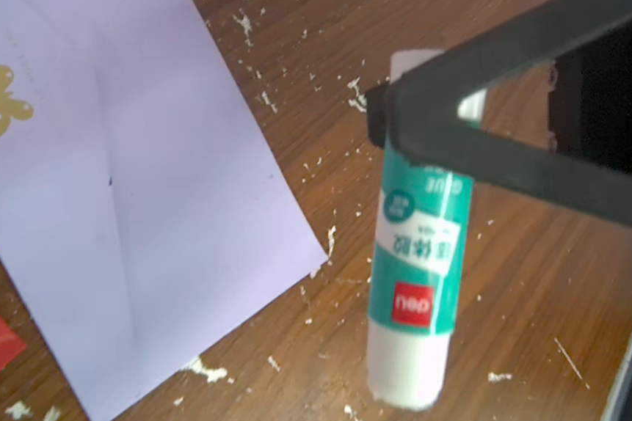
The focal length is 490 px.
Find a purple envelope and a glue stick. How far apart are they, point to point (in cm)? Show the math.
Purple envelope: pixel (31, 71), depth ≈ 18.1 cm
Glue stick: pixel (413, 269), depth ≈ 12.3 cm
Offset across the image ≈ 14.0 cm
Depth offset = 18.1 - 12.3 = 5.8 cm
Total distance = √(offset across the image² + depth offset²) = √(14.0² + 5.8²) = 15.2 cm
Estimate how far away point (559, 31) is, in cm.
10.2
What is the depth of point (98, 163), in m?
0.184
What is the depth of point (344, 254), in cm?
23.2
